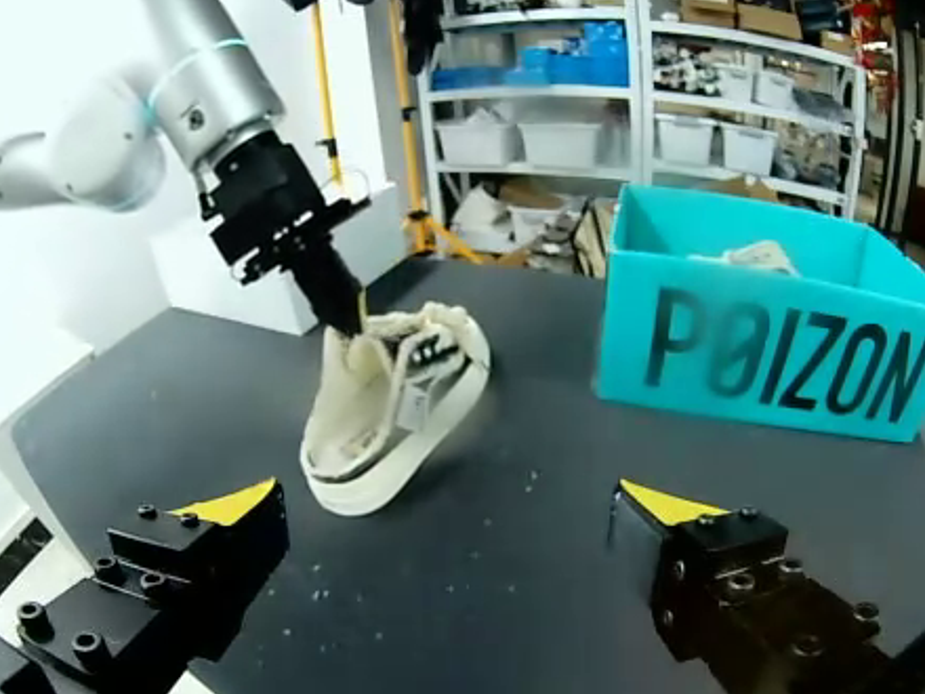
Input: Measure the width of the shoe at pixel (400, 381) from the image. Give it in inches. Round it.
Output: My estimate is 5 inches.
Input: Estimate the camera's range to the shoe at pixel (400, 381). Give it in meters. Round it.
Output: Its depth is about 0.34 meters.
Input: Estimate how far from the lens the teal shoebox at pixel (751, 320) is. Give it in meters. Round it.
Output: Maybe 0.32 meters.
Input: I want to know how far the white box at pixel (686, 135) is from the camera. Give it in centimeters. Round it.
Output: 176 centimeters or so.
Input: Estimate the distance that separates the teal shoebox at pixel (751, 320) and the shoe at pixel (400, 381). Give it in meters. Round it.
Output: My estimate is 0.30 meters.
